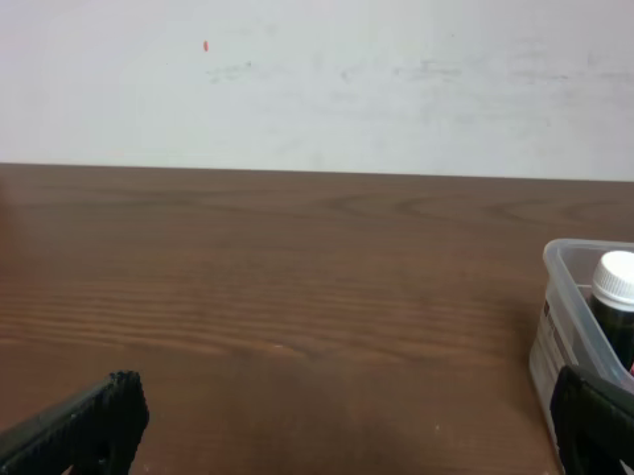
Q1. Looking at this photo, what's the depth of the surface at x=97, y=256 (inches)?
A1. 17.6 in

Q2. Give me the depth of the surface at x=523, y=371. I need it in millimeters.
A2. 305 mm

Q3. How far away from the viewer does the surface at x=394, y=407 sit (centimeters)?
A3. 28.4 cm

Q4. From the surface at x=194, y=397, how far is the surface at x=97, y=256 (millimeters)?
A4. 225 mm

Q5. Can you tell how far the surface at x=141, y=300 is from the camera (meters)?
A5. 0.385 m

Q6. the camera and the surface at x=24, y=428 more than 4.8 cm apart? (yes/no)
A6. yes

